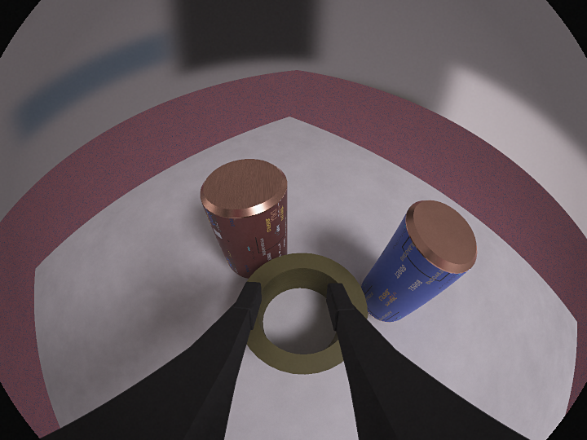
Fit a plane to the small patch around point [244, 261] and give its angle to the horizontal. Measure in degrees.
90°.
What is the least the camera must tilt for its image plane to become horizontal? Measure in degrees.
41°.
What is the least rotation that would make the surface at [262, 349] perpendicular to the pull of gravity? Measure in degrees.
0°.
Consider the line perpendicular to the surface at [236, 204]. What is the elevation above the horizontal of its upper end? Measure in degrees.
90°.
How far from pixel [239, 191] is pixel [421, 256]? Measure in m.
0.136 m.
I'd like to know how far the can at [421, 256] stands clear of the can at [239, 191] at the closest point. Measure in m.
0.091 m.
